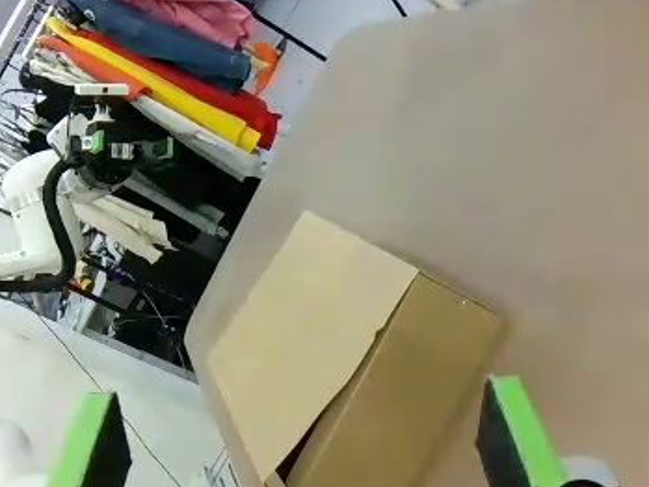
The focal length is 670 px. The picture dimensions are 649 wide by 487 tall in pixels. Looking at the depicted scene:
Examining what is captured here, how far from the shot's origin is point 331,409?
0.448m

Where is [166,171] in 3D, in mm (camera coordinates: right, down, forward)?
(-500, -225, 2092)

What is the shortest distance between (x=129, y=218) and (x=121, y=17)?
624mm

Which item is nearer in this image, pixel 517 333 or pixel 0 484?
pixel 517 333

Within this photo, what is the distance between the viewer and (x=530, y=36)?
60.0 cm

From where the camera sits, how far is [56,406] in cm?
194.4

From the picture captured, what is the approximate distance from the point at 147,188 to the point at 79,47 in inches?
19.64

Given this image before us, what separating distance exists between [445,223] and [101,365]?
1.775 metres

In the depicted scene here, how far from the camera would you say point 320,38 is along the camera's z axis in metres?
4.536

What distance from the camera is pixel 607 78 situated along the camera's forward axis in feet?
1.575

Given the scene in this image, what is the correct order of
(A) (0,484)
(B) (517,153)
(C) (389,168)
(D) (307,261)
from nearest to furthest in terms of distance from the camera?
1. (B) (517,153)
2. (D) (307,261)
3. (C) (389,168)
4. (A) (0,484)

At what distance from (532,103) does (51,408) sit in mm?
1829

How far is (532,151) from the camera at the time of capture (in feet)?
1.731

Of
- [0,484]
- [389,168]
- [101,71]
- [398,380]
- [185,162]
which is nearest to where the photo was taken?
[398,380]

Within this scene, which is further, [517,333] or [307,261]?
[307,261]

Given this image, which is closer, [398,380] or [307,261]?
[398,380]

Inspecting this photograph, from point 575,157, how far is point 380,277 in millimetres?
173

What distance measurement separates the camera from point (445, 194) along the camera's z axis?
617 millimetres

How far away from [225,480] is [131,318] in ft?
8.551

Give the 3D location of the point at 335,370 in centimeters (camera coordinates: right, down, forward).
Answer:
(0.8, 8.8, 46.1)

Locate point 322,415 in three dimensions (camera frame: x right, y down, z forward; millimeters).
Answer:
(-1, 119, 457)

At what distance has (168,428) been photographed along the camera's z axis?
2.105 metres

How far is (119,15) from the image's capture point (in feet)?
6.184
